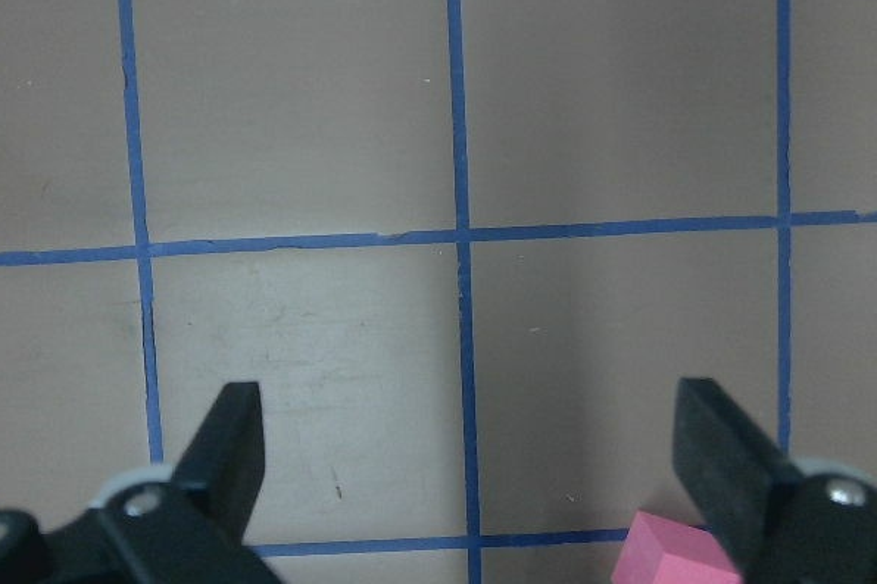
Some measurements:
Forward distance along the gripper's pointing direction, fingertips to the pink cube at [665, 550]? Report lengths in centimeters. Close to 27.1 centimeters.
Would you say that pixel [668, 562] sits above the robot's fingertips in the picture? No.
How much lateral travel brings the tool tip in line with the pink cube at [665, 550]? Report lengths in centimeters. 15.2 centimeters right, roughly.
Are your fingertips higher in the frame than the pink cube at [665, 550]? Yes.
